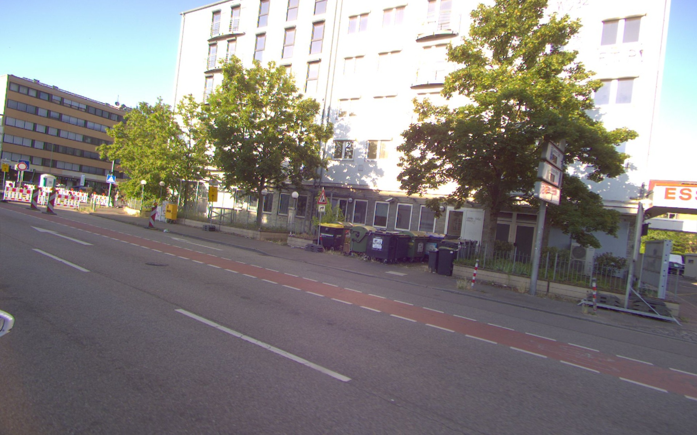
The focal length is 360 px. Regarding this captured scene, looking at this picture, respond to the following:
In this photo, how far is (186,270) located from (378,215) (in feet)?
51.2

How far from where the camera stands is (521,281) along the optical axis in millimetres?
12489

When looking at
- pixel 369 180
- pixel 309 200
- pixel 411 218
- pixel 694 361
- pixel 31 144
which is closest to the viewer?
pixel 694 361

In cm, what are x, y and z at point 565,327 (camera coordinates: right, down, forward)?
(481, 214, 798)

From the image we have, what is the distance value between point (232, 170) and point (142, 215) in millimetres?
11906

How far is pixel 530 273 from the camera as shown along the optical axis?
12.6m

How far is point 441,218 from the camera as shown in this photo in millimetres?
20768

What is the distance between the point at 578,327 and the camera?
26.8 feet

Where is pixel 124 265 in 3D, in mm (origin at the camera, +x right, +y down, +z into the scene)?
(-5037, 825, 8004)

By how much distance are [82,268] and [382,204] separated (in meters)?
17.5

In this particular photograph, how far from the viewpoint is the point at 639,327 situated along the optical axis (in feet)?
29.0

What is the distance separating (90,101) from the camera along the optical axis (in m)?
70.6

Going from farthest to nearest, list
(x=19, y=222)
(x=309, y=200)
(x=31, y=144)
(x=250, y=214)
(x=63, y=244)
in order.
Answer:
(x=31, y=144), (x=250, y=214), (x=309, y=200), (x=19, y=222), (x=63, y=244)

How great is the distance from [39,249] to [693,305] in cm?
2000

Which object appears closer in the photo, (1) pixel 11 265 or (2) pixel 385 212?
(1) pixel 11 265

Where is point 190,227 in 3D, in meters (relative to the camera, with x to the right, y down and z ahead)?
(-10.26, 0.03, 23.04)

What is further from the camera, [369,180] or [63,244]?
[369,180]

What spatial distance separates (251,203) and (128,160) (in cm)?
1231

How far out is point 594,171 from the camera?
46.1 ft

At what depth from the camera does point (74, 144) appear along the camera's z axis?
68.7 metres

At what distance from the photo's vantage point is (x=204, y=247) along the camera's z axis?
47.4 ft

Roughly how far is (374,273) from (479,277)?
3.96 meters

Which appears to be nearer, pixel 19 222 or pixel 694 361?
pixel 694 361
